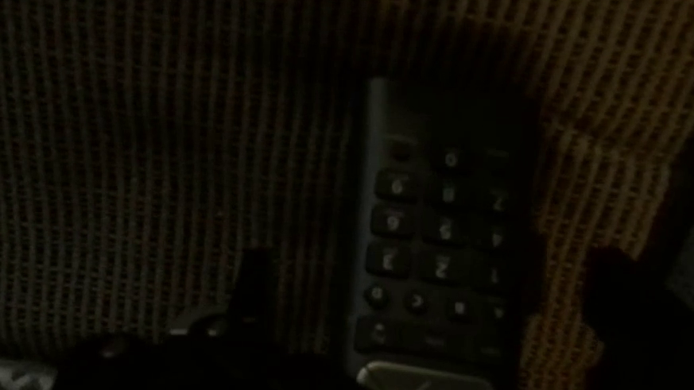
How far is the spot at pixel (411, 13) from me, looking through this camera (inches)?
About 6.2 in
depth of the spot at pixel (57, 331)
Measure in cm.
About 19.5 cm
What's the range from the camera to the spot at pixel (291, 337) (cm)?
About 19.4 cm
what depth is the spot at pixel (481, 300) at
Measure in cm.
About 14.2 cm
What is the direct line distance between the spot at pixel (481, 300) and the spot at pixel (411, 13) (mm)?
About 77 mm
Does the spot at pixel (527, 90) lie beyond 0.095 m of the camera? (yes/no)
Yes
